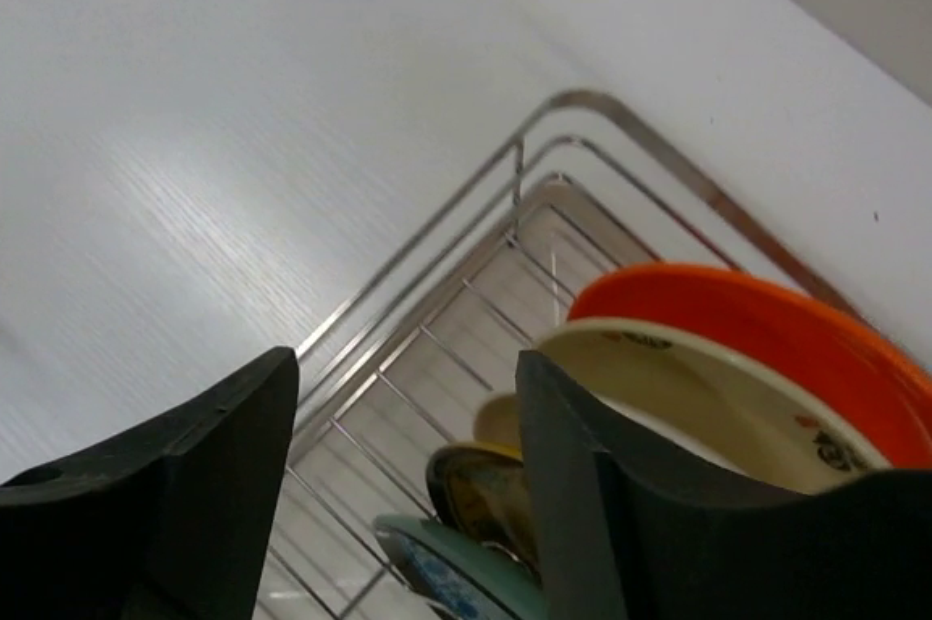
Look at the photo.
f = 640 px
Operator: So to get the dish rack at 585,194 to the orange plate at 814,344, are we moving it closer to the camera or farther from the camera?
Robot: closer
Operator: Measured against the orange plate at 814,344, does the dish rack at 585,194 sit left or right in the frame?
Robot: left
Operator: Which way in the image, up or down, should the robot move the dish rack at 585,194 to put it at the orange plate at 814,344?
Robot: down
